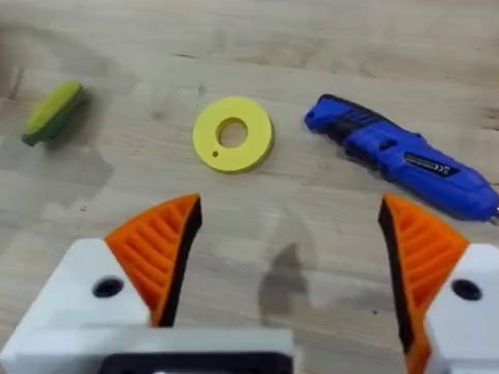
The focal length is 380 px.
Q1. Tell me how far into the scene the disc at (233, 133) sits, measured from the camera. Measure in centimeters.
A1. I'd estimate 44.1 cm.

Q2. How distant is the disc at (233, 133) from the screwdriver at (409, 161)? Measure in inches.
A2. About 7.7 in.

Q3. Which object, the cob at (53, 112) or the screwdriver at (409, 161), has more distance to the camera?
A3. I think the cob.

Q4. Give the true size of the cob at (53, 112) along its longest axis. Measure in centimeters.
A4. I'd guess 9.3 cm.

